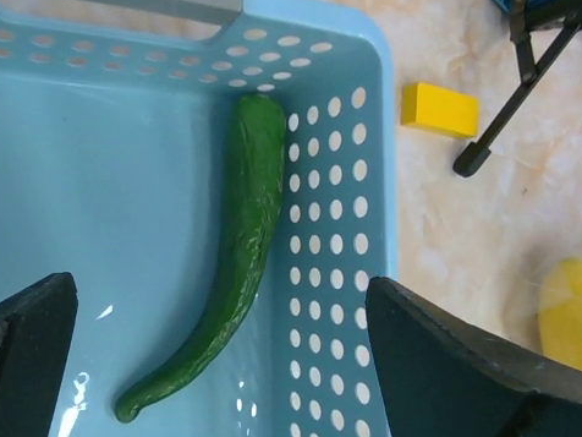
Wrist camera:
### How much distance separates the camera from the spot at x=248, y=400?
Approximately 10.5 inches

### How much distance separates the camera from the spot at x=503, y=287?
Approximately 14.5 inches

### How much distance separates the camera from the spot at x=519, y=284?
Approximately 14.8 inches

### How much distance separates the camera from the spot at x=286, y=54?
Approximately 8.6 inches

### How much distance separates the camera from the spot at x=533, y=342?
Approximately 14.9 inches

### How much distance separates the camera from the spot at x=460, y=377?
Approximately 3.7 inches

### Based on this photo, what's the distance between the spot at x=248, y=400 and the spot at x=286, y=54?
Approximately 6.6 inches

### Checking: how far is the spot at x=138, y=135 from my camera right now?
Approximately 9.6 inches

